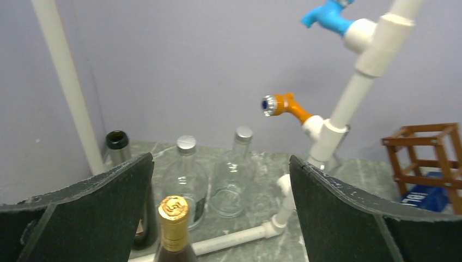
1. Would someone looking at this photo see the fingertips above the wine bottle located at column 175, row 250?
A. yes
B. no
A. yes
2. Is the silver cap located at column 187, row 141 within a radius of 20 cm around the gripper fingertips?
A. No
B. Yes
A. No
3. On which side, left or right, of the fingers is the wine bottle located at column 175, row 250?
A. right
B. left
B. left
